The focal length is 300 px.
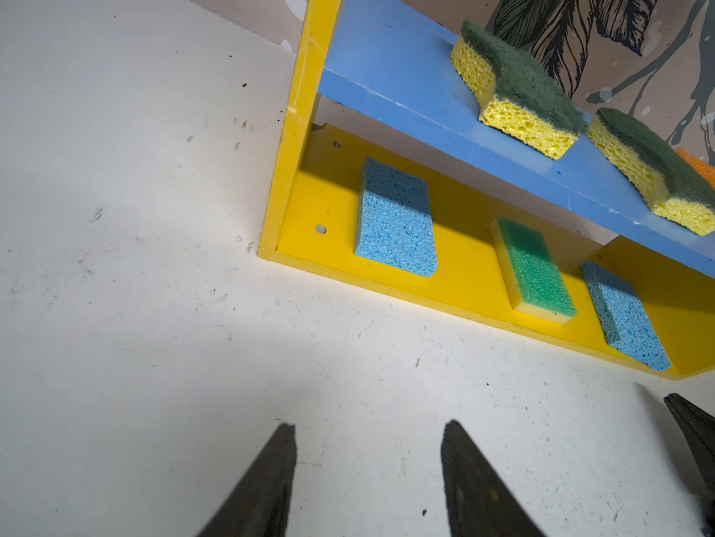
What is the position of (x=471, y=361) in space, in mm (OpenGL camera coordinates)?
(100, -75, -262)

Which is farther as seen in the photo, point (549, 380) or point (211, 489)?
point (549, 380)

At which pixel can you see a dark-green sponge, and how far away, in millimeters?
(655, 171), 215 millimeters

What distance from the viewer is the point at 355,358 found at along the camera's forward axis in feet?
0.733

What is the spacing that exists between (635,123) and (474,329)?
21.5cm

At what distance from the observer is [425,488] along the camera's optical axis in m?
0.193

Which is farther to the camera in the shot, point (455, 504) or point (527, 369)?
point (527, 369)

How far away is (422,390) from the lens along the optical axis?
0.230m

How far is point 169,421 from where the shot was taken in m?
0.165

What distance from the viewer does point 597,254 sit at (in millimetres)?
448

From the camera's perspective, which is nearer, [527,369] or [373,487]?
[373,487]

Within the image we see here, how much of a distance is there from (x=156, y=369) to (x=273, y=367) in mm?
64

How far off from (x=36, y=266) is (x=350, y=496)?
0.721ft

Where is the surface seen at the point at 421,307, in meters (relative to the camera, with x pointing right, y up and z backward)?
(0.058, -0.033, -0.273)

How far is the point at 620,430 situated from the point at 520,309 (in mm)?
139

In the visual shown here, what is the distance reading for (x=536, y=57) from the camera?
480 mm

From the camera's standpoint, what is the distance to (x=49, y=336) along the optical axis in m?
0.167

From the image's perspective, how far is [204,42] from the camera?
0.379 metres
